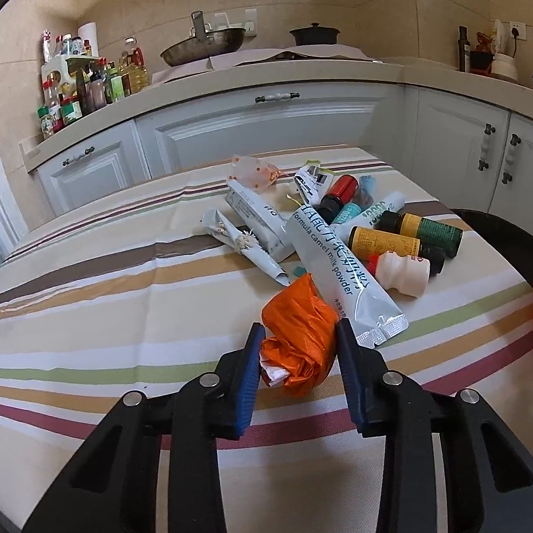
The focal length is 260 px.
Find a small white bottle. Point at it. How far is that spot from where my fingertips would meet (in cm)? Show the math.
Where the fingertips would meet: at (299, 333), depth ≈ 13.1 cm
Small white bottle: at (402, 272), depth ≈ 15.1 cm
Forward = object depth - fingertip depth = 15.1 - 13.1 = 2.0 cm
Right of the fingertips ≈ 6.3 cm
Down from the fingertips ≈ -3.0 cm
Total distance = √(forward² + right² + down²) = √(2.0² + 6.3² + (-3.0)²) = 7.3 cm
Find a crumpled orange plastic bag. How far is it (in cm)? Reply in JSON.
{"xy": [300, 319], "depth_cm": 10.8}
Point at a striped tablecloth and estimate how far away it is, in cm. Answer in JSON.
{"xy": [83, 298], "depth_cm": 17.8}
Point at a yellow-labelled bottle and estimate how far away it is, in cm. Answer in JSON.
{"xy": [386, 239], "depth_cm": 17.5}
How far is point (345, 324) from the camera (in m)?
0.110
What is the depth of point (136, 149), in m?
0.560
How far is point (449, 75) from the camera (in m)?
0.440
